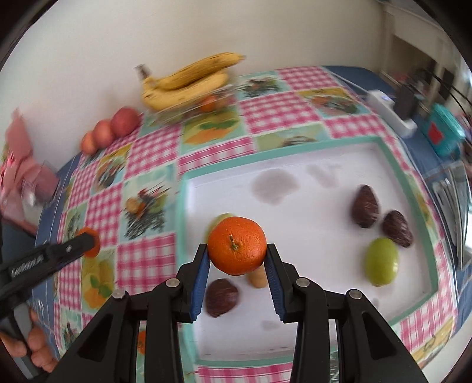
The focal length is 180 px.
If the tangerine seen at 236,244 were pushed straight away from the green fruit seen at 380,265, which way would it move from the camera's view, right or left?
[A] right
[B] left
B
With pixel x growing to the right, is the x of the green fruit seen at 380,265 minus the x of the tangerine seen at 236,244 positive or negative?
[A] positive
[B] negative
A
